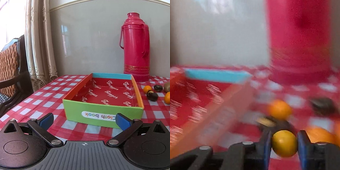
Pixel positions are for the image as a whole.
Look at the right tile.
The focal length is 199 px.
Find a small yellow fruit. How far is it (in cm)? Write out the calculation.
Position in the image: (284, 143)
Opposite edges: (284, 130), (284, 157)
Apparent size = 157 - 130 = 27 px
Physical size ~ 1.7 cm
Depth = focal length * physical size / apparent size = 199 * 1.7 / 27 = 12.5 cm
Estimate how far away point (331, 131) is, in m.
0.270
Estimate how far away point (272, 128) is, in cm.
24.2
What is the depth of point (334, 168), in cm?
7.2
